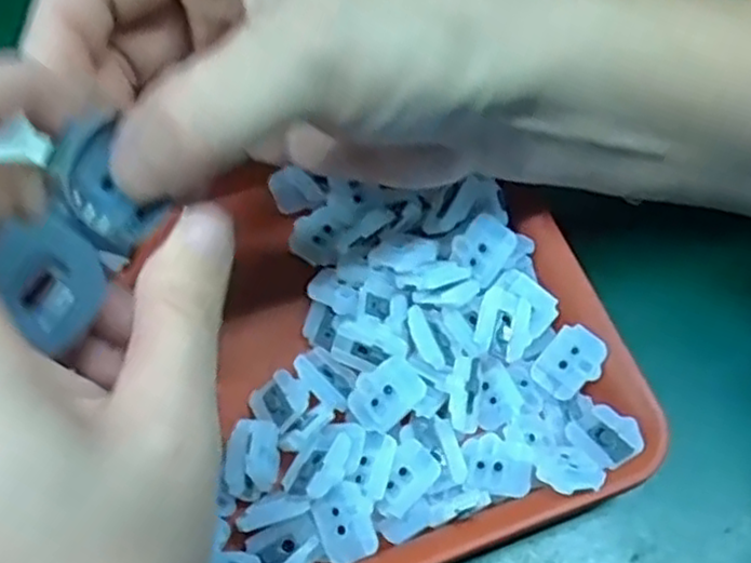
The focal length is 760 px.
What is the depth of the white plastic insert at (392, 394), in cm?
21.8
